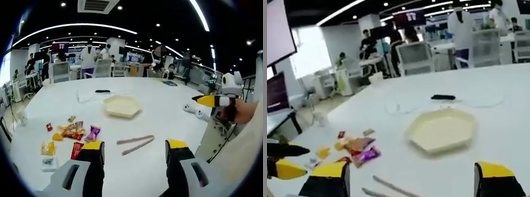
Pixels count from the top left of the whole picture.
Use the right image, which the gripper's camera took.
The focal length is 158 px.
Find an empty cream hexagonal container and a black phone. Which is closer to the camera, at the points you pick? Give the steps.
Empty cream hexagonal container: pixel (441, 128), depth ~ 48.9 cm
Black phone: pixel (443, 97), depth ~ 68.7 cm
Depths: 48.9 < 68.7
Closer: empty cream hexagonal container
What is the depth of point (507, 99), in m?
0.548
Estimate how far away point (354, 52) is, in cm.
620.7
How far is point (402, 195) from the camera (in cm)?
28.6
